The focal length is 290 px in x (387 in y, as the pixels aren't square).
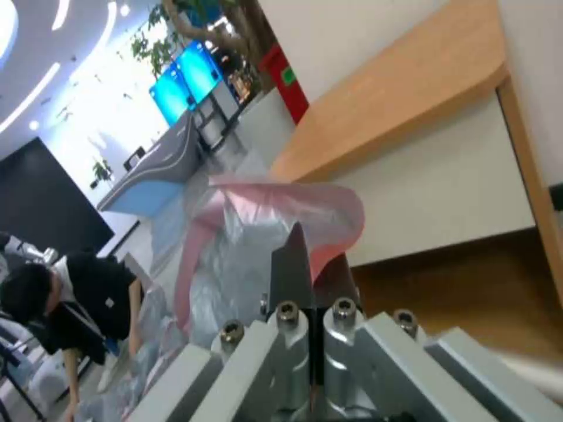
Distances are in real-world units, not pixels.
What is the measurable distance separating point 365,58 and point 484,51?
0.378 meters

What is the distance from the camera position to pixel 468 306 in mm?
568

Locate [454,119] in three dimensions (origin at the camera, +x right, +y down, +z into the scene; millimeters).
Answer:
(205, -81, 331)

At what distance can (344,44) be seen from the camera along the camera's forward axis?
0.684m

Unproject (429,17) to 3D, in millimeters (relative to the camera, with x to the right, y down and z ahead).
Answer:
(302, -295, 571)

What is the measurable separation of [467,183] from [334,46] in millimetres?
442

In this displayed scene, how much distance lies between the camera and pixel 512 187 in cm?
34.7

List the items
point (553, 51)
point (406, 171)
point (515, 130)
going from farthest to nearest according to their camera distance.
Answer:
point (553, 51)
point (406, 171)
point (515, 130)

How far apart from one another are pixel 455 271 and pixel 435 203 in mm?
314

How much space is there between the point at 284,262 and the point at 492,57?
319 millimetres

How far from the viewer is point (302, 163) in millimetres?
512

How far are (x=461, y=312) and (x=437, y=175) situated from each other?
312 millimetres

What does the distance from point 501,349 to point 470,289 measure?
116 millimetres

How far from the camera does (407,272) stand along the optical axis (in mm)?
720

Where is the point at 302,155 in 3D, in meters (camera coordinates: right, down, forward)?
(0.042, -0.081, 0.542)

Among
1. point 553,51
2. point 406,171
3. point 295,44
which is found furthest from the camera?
point 295,44

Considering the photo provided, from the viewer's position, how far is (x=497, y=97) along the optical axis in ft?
1.004

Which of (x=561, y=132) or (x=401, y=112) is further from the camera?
(x=561, y=132)

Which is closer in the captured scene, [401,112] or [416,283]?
[401,112]

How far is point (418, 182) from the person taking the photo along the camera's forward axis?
0.394m

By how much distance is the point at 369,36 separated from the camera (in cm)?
65.2

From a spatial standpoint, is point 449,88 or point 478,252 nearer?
point 449,88

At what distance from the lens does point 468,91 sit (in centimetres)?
29.4
